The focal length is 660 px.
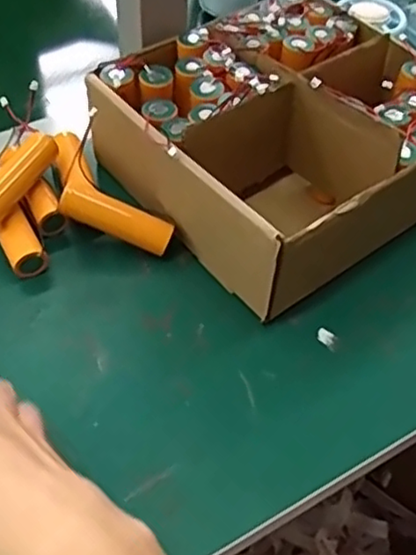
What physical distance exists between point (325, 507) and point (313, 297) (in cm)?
45.0

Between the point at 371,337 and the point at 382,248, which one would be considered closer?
the point at 371,337

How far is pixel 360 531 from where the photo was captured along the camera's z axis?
0.81 meters

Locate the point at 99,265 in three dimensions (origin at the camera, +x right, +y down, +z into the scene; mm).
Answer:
(-69, -8, 423)

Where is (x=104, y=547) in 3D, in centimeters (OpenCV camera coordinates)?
(-3.6, 9.4, 22.8)

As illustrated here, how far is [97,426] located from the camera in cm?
34.7

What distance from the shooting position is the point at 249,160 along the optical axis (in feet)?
1.42

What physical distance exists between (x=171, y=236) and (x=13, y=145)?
13.0 cm

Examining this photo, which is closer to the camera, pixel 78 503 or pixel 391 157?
pixel 78 503

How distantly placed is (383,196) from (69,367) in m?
0.20

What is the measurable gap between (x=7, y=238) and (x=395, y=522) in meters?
0.65

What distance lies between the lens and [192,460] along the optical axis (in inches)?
13.42

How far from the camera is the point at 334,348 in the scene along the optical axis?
387 mm

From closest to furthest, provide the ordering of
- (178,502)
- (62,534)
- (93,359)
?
(62,534)
(178,502)
(93,359)

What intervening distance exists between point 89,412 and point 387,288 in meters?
0.20

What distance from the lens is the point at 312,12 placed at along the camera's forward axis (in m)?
0.48

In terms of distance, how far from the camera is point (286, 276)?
1.211 ft

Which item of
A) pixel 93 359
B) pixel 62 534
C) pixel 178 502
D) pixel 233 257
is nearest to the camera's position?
pixel 62 534

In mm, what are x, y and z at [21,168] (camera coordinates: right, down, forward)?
(-117, -69, 415)

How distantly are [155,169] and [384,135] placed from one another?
14.2 cm

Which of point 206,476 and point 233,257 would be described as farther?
point 233,257

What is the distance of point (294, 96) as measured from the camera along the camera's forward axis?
41.5 centimetres

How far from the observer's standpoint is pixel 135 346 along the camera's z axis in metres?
0.38
